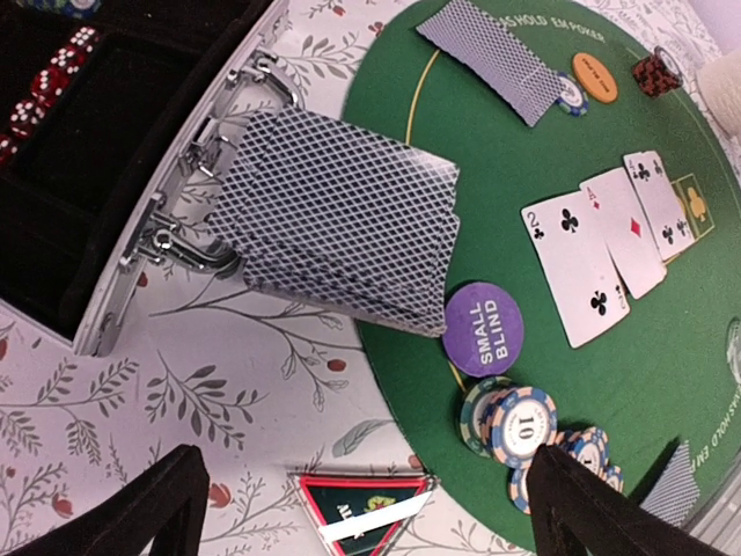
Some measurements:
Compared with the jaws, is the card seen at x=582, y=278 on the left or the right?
Right for the card seen at x=582, y=278.
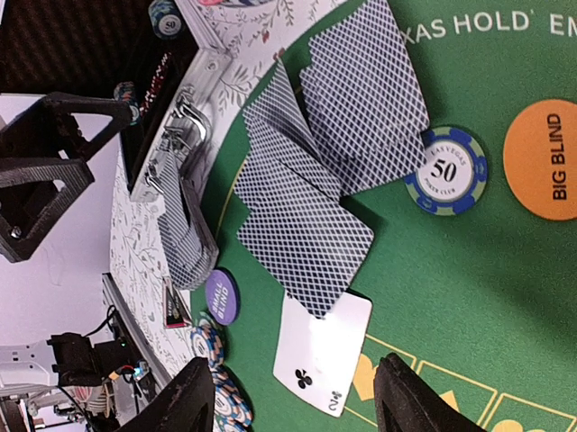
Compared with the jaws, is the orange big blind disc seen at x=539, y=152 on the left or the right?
Right for the orange big blind disc seen at x=539, y=152.
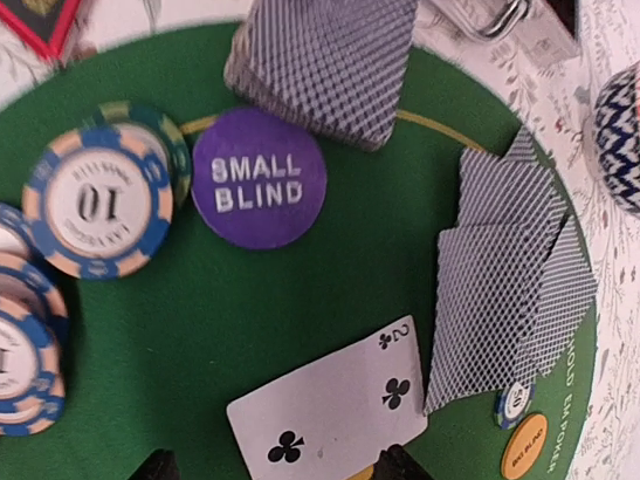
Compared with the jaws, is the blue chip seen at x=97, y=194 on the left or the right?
Left for the blue chip seen at x=97, y=194.
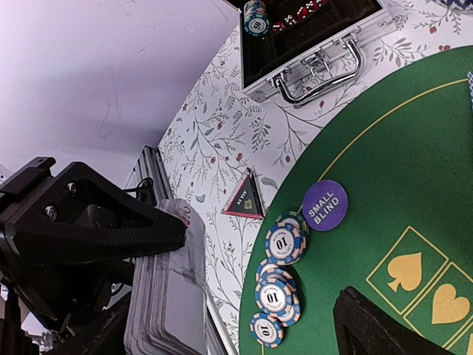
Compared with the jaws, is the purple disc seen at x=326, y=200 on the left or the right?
Right for the purple disc seen at x=326, y=200.
